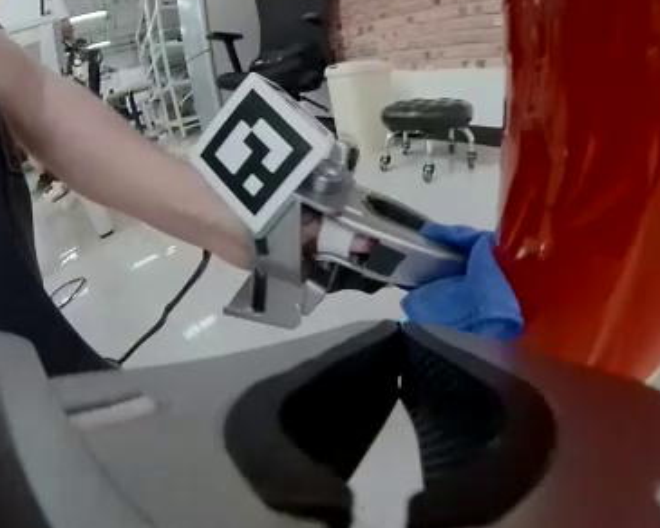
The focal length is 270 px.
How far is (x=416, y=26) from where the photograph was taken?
0.924 m

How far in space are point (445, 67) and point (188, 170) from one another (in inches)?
50.05

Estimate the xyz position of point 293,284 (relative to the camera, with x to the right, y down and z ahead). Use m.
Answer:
(-0.025, 0.014, 0.196)

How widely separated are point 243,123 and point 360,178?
84.3 cm

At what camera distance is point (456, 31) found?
806mm

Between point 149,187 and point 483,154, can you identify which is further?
point 483,154

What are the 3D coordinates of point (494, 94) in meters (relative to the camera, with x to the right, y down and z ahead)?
(0.664, -0.684, 0.840)

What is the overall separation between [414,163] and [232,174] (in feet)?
3.082

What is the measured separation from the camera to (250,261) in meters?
0.213

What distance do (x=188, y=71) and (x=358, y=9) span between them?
1.536 meters

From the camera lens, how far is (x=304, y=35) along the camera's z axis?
118.6 centimetres

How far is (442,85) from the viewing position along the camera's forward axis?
1.001 metres

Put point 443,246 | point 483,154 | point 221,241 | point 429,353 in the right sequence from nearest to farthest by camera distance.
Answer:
1. point 429,353
2. point 443,246
3. point 221,241
4. point 483,154

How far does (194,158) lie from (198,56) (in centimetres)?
221.9

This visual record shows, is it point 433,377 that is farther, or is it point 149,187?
point 149,187

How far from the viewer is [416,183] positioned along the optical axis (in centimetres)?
80.5

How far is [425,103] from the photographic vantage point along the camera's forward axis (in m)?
0.731

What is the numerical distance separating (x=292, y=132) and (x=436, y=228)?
4.65 inches

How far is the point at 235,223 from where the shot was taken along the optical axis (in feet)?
0.630

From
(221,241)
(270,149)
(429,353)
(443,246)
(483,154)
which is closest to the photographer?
(429,353)

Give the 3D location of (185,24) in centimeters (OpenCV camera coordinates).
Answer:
(-124.8, -169.2, 156.1)

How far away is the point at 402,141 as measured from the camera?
1084 mm

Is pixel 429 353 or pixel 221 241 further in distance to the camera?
pixel 221 241
